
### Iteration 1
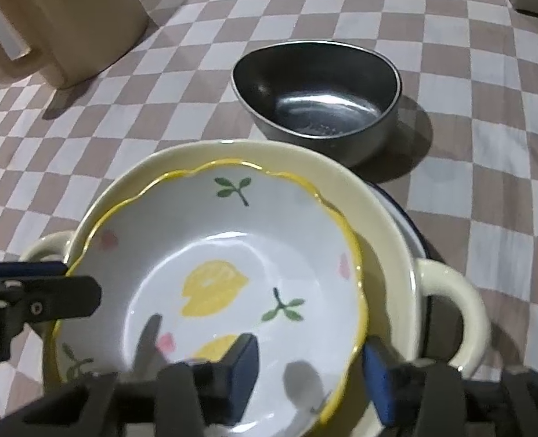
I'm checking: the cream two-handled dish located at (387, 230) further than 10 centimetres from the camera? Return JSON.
{"estimate": true}

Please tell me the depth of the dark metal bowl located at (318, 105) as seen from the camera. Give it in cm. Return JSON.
{"estimate_cm": 29.9}


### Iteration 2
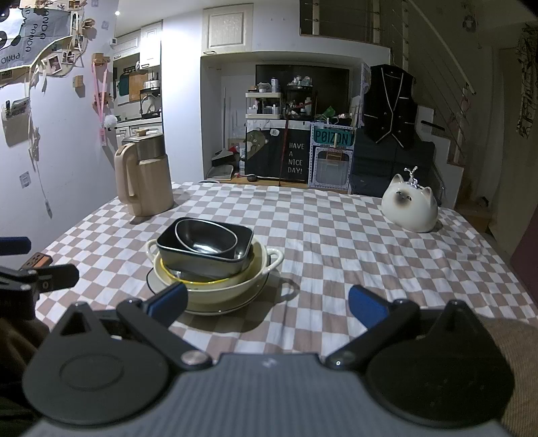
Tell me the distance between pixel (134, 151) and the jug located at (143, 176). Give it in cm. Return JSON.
{"estimate_cm": 7.4}

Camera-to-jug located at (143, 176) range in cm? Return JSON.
{"estimate_cm": 60.1}

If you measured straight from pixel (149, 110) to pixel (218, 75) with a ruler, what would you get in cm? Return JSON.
{"estimate_cm": 89.6}

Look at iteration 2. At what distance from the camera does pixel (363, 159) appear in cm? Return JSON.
{"estimate_cm": 199.4}

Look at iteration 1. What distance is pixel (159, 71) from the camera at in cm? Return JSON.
{"estimate_cm": 38.8}

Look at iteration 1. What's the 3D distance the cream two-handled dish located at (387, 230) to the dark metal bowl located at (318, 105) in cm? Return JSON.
{"estimate_cm": 16.2}

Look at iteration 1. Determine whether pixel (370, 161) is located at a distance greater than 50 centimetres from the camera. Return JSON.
{"estimate": false}

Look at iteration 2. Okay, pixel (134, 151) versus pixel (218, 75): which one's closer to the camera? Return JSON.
{"estimate": "pixel (134, 151)"}

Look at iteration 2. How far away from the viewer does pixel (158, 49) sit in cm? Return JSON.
{"estimate_cm": 182.5}

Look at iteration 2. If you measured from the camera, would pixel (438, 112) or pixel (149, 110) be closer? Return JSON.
{"estimate": "pixel (438, 112)"}

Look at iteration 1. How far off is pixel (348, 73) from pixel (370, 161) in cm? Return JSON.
{"estimate_cm": 6.6}

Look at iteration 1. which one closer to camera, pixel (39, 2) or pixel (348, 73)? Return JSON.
{"estimate": "pixel (348, 73)"}

